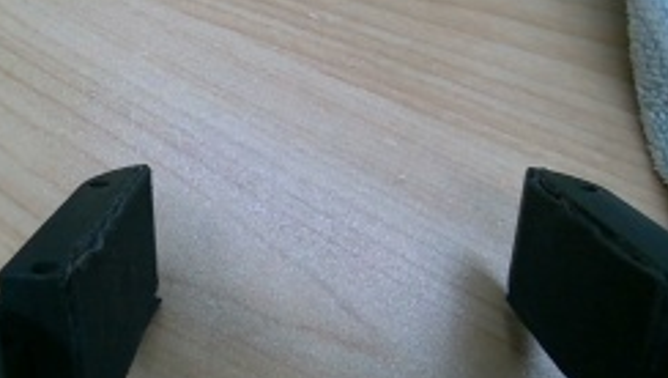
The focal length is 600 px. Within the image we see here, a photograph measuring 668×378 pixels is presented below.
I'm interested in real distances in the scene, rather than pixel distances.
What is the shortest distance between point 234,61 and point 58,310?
3.14 inches

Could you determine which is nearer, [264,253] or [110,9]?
[264,253]

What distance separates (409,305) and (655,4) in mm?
77

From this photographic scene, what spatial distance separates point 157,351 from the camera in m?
0.10

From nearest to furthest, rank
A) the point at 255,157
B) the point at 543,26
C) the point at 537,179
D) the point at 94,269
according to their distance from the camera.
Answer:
1. the point at 94,269
2. the point at 537,179
3. the point at 255,157
4. the point at 543,26

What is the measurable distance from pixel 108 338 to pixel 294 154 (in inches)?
2.30

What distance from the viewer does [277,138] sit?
121mm

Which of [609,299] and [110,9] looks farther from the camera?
[110,9]

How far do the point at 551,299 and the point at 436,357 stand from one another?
0.03 metres

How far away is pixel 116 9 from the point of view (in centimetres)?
13.4

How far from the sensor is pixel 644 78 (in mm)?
127

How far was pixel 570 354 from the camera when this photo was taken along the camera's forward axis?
3.17 inches

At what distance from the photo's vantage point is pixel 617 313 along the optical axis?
72 mm

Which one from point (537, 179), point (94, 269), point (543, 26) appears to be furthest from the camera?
point (543, 26)

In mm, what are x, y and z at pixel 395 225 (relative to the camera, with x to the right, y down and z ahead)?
(11, 7, 114)

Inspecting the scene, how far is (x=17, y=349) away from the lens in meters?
0.06

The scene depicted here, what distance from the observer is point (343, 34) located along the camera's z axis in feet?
0.45

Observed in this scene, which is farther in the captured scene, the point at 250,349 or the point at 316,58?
the point at 316,58

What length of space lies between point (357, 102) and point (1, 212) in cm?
7.4

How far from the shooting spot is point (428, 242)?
0.11m

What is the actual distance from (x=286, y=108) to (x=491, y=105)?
1.74 inches

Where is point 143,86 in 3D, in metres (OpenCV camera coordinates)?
(-0.041, -0.022, 0.124)

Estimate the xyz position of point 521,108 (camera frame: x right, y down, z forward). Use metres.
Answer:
(0.040, -0.017, 0.131)
